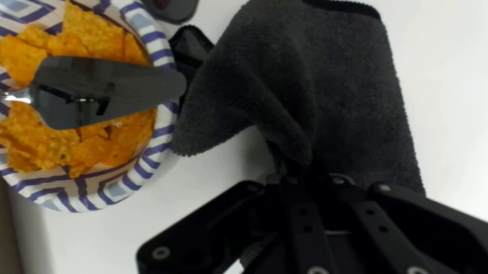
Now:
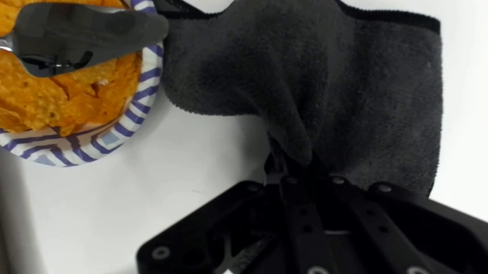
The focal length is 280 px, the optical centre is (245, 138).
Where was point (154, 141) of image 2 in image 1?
[163, 186]
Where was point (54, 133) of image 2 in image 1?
[63, 173]
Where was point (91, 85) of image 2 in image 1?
[104, 128]
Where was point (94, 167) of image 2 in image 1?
[102, 207]
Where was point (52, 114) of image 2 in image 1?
[62, 155]
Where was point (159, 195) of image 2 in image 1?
hidden
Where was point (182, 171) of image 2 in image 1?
hidden
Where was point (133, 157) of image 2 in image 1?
[142, 200]
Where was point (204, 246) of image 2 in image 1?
on the gripper
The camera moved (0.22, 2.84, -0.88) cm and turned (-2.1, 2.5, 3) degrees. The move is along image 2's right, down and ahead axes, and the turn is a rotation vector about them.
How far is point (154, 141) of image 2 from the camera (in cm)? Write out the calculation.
Match in image 1: (163, 186)
Lens distortion: small
Without the rotation = (163, 186) rotated by (2.1, -2.5, -3) degrees = (152, 181)
Shift in y = 181 - 141 = 40 px
Pixels from centre = 181 - 138 = 43 px
Depth = (focal length × move down - pixels from centre × move ahead) / shift = (280 × 2.84 - 43 × (-0.88)) / 40 = (795.2 - (-37.84)) / 40 = 833.04 / 40 = 20.8 cm
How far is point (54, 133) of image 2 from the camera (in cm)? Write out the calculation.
Match in image 1: (63, 173)
Lens distortion: small
Without the rotation = (63, 173) rotated by (2.1, -2.5, -3) degrees = (48, 174)
Shift in y = 174 - 133 = 41 px
Pixels from centre = 174 - 138 = 36 px
Depth = (focal length × move down - pixels from centre × move ahead) / shift = (280 × 2.84 - 36 × (-0.88)) / 41 = (795.2 - (-31.68)) / 41 = 826.88 / 41 = 20.2 cm
